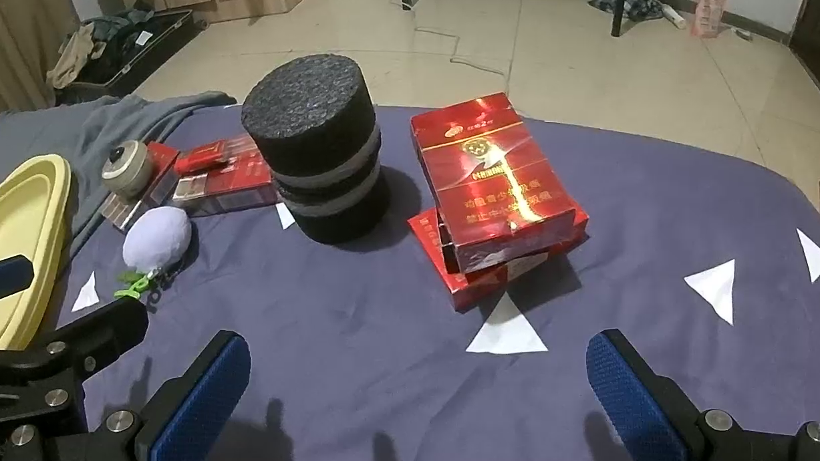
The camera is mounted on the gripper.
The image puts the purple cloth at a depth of 21.1 centimeters.
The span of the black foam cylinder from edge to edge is 6.1 centimeters.
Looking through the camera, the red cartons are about 17.8 centimeters away.
